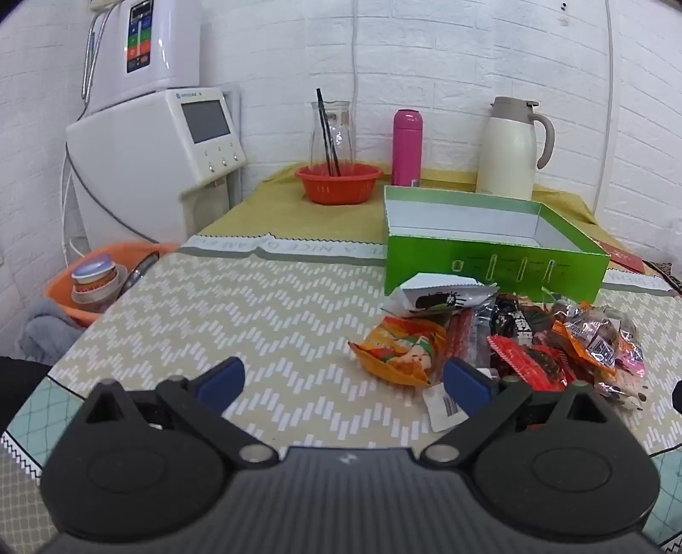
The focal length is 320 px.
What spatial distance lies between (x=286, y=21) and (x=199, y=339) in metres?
0.725

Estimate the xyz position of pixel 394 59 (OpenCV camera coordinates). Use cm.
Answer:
(9.7, -49.8, 57.7)

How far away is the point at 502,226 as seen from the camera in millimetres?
483

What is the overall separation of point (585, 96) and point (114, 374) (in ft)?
3.296

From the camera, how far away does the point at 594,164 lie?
0.602 meters

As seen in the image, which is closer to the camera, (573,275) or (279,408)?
(279,408)

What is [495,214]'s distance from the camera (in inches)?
18.70

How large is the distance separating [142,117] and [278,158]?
1.163ft

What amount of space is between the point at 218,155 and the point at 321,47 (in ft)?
1.125

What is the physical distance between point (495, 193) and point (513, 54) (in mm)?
356

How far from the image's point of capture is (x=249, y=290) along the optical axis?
338 mm

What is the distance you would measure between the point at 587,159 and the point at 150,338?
94.4 cm

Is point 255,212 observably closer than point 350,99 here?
Yes

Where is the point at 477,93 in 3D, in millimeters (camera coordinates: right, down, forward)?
(286, -429, 587)

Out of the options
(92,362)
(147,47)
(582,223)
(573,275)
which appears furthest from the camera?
(582,223)

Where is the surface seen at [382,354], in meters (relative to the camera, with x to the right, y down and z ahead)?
(0.021, 0.049, 0.215)

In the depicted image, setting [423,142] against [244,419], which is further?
[423,142]

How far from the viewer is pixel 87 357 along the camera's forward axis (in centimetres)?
22.6

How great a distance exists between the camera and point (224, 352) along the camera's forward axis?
0.832 feet

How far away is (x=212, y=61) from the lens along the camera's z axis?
60.7cm

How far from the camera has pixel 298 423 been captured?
197mm

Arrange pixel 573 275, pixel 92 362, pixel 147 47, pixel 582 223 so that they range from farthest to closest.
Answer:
pixel 582 223
pixel 147 47
pixel 573 275
pixel 92 362

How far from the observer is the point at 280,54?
594mm
